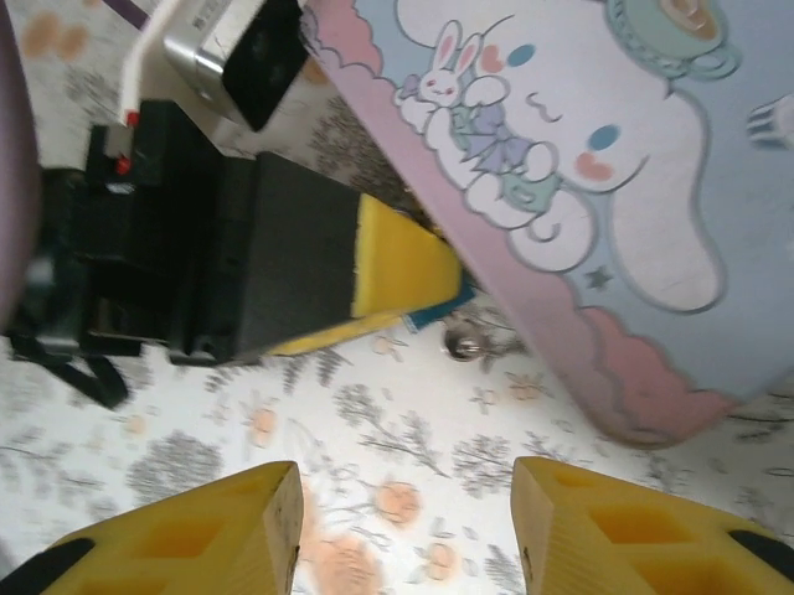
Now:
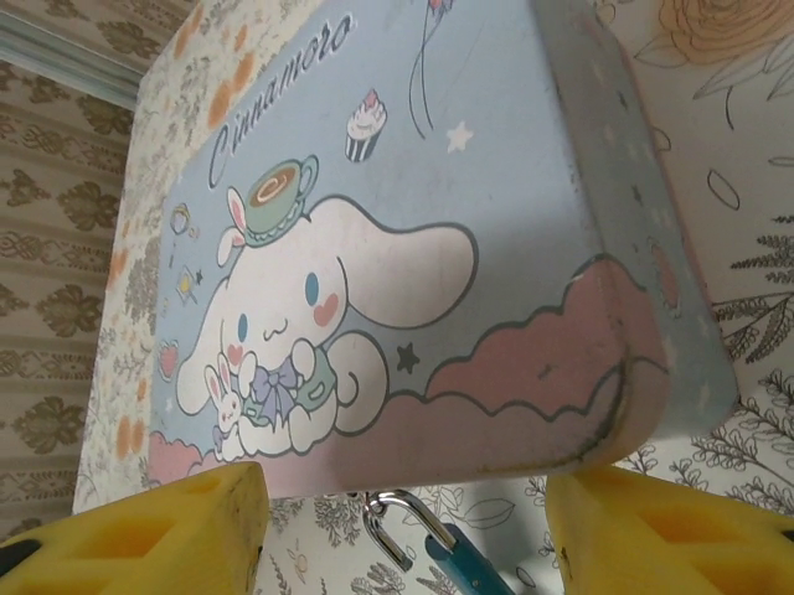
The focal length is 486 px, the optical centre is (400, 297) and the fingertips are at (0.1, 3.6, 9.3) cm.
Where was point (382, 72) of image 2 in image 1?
out of view
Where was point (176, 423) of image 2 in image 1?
[380, 10]
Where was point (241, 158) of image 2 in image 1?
out of view
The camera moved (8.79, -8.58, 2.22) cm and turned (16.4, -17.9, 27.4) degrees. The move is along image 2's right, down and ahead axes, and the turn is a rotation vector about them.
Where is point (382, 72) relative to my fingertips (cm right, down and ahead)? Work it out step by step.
Match in image 1: out of view, so can't triangulate
Depth by eye ≈ 10.8 cm
Right of the camera = (x - centre x) × depth / focal length = (382 - 400) × 10.8 / 486 = -0.4 cm
Down from the camera = (y - centre y) × depth / focal length = (72 - 297) × 10.8 / 486 = -5.0 cm
From the fingertips = (right, down, depth) - fingertips = (-0.4, -5.0, 10.8) - (0.1, 3.6, 9.3) = (-0.5, -8.6, 1.5) cm
Between the fingers? no
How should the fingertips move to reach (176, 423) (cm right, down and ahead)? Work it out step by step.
Match in image 1: (380, 10)
Lens distortion: small
With the camera's turn undone = (380, 10) rotated by (-16.4, 17.9, -27.4) degrees = (437, 173)
Parallax in x = 437 - 176 = 261 px
Pixels from centre = 437 - 400 = 37 px
Depth = (focal length × move right - pixels from centre × move ahead) / parallax = (486 × 8.79 - 37 × 2.22) / 261 = (4271.94 - 82.14) / 261 = 4189.8 / 261 = 16.1 cm
Right of the camera = (x - centre x) × depth / focal length = (176 - 400) × 16.1 / 486 = -7.4 cm
Down from the camera = (y - centre y) × depth / focal length = (423 - 297) × 16.1 / 486 = 4.2 cm
From the fingertips = (right, down, depth) - fingertips = (-7.4, 4.2, 16.1) - (0.1, 3.6, 9.3) = (-7.5, 0.6, 6.8) cm
Between the fingers? no
